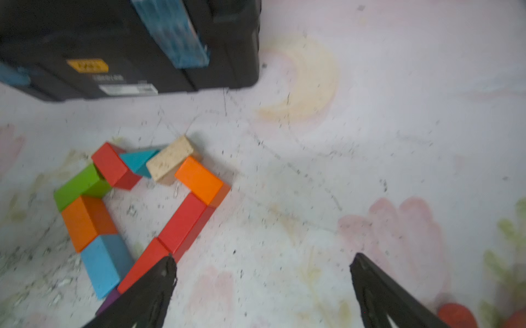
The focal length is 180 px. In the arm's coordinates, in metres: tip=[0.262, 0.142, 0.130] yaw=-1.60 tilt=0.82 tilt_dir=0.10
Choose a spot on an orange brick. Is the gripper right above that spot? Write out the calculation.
Orange brick: at (199, 181)
Spot straight below the gripper: (277, 247)
Gap right in the picture ≈ -0.088 m
Gap up in the picture ≈ 0.068 m
Picture right, in the arm's axes = (cos(yaw), sin(yaw)) = (cos(-1.60), sin(-1.60)) = (-0.029, -1.000)
Picture up, in the arm's axes = (-sin(yaw), cos(yaw)) = (1.000, -0.029)
Move = gap right · picture right + gap up · picture up = -0.088 · (-0.029, -1.000) + 0.068 · (1.000, -0.029) = (0.071, 0.086) m
Target = tip + move = (0.262, 0.142) + (0.071, 0.086) = (0.333, 0.228) m
Length of the move = √(0.071² + 0.086²) = 0.112 m
Lined up (within 0.02 m)? 0.112 ≥ 0.02, so no
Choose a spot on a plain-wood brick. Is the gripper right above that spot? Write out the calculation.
Plain-wood brick: at (170, 160)
Spot straight below the gripper: (277, 247)
Gap right in the picture ≈ -0.130 m
Gap up in the picture ≈ 0.094 m
Picture right, in the arm's axes = (cos(yaw), sin(yaw)) = (cos(-1.60), sin(-1.60)) = (-0.029, -1.000)
Picture up, in the arm's axes = (-sin(yaw), cos(yaw)) = (1.000, -0.029)
Move = gap right · picture right + gap up · picture up = -0.130 · (-0.029, -1.000) + 0.094 · (1.000, -0.029) = (0.098, 0.127) m
Target = tip + move = (0.262, 0.142) + (0.098, 0.127) = (0.360, 0.269) m
Length of the move = √(0.098² + 0.127²) = 0.160 m
Lined up (within 0.02 m)? 0.160 ≥ 0.02, so no
